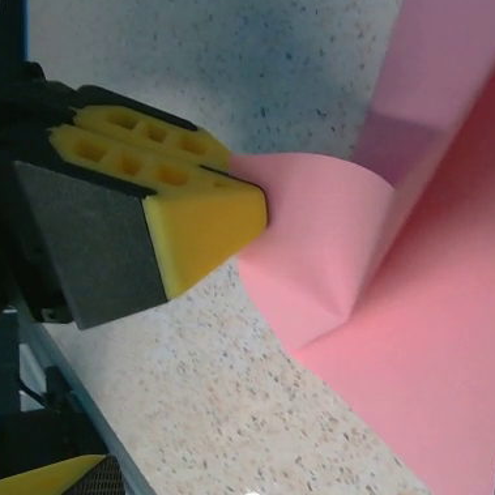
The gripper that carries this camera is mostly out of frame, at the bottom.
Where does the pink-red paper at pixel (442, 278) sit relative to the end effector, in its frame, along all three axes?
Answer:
Right: 4.0 cm, up: 0.7 cm and forward: 7.2 cm.
